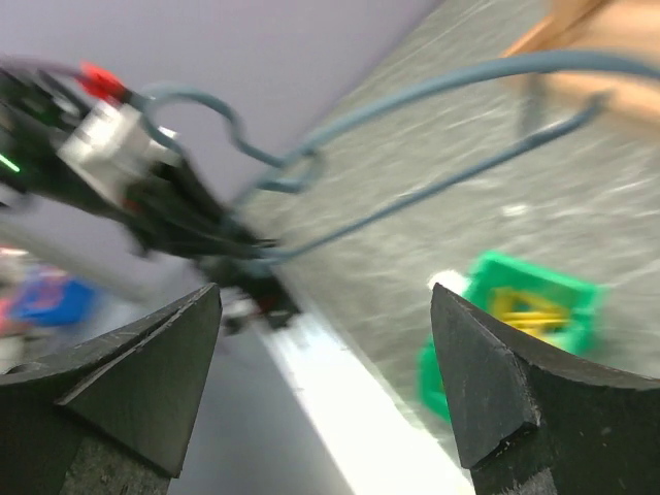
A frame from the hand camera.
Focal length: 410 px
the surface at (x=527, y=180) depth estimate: 55.4 centimetres
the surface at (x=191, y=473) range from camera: 59.1 centimetres
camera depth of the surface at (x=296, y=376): 58.5 centimetres
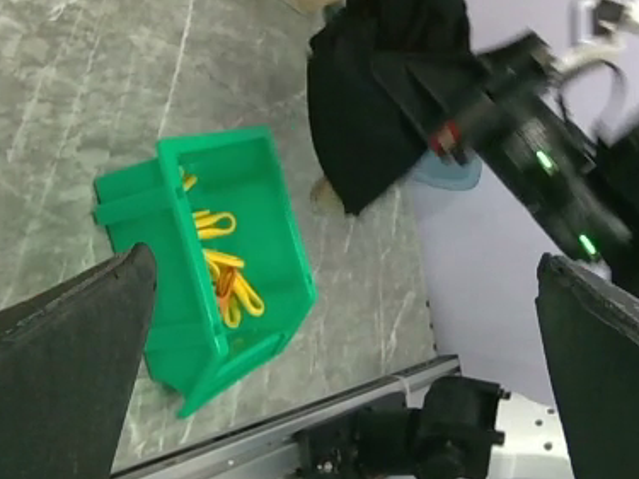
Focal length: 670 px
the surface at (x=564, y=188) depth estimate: 40.8 centimetres
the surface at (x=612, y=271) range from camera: 42.4 centimetres
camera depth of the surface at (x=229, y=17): 63.4 centimetres
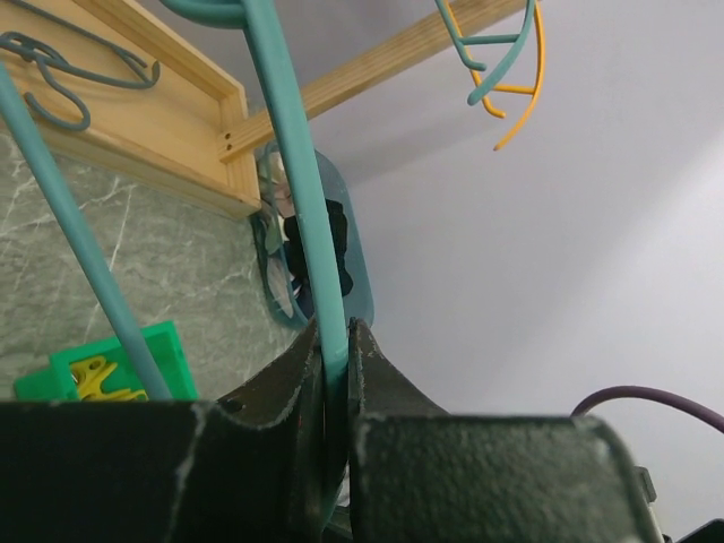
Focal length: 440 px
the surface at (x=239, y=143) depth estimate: 69.5 centimetres
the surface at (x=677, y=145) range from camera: 68.2 centimetres
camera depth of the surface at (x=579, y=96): 74.6 centimetres
